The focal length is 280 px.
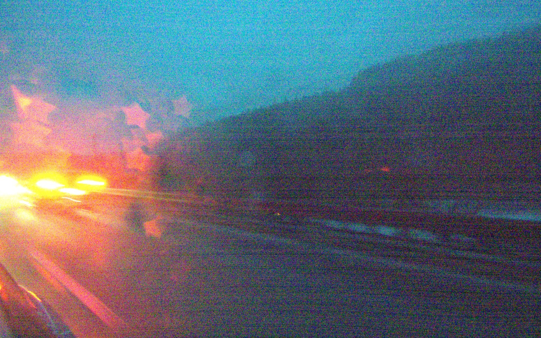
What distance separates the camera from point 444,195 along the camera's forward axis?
19204mm

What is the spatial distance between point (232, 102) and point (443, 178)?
20.6 m

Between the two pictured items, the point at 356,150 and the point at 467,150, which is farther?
the point at 467,150

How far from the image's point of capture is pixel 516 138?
76.4 m

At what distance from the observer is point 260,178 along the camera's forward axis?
101ft

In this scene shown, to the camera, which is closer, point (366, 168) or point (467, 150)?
point (366, 168)

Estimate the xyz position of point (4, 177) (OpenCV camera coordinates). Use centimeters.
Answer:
(-3985, 141, 4284)

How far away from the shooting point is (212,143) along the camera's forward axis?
2.68 metres

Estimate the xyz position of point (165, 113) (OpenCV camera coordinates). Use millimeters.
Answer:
(-1128, -596, 3134)

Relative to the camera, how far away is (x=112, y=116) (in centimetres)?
344

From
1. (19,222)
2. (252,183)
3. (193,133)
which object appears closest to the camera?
(193,133)

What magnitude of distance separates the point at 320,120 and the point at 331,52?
196ft

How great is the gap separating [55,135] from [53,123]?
0.65ft

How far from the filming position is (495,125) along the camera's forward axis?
248 ft

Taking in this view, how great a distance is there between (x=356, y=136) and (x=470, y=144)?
45332 mm

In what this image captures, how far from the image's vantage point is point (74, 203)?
768 centimetres

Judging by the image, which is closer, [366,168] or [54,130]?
[54,130]

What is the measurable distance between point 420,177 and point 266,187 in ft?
44.4

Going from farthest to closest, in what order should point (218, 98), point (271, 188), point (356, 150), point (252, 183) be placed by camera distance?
1. point (356, 150)
2. point (252, 183)
3. point (271, 188)
4. point (218, 98)

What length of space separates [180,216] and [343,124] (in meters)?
44.4

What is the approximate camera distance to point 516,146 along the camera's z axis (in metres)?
77.1

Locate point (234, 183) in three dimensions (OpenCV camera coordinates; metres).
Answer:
(-3.86, 1.84, 33.85)

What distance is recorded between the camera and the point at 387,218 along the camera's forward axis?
2038 centimetres
